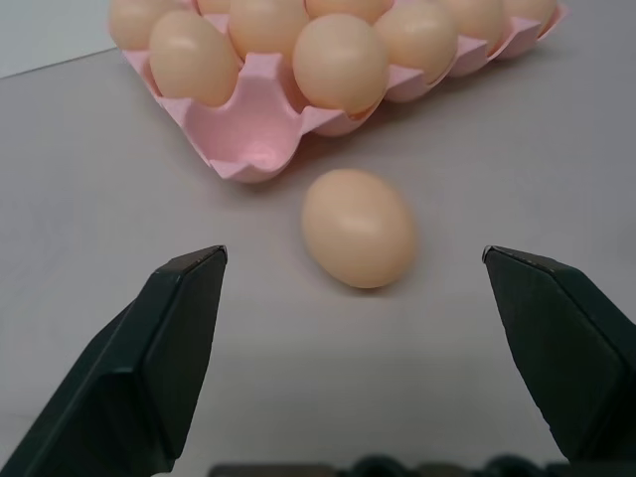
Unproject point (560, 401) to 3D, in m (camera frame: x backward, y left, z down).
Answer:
(-0.072, -0.045, 0.030)

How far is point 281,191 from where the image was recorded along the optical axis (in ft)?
0.588

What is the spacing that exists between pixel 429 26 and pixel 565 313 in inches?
6.17

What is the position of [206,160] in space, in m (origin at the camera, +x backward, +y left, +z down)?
(-0.159, 0.046, -0.033)

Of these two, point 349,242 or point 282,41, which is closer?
point 349,242

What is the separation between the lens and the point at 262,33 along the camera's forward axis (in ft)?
0.605

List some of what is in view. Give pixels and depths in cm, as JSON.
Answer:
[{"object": "egg", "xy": [360, 227], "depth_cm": 13.3}]

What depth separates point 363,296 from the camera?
5.88 inches

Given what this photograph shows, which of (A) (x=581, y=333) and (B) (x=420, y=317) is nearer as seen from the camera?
(A) (x=581, y=333)

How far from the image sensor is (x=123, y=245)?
0.526ft

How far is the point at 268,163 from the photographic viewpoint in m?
0.171

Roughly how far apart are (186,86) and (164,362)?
14.6 cm

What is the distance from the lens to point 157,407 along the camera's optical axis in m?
0.062

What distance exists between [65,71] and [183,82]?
0.110m

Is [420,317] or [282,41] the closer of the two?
[420,317]

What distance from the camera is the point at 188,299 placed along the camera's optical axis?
0.074 metres

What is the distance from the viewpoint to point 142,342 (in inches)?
2.40
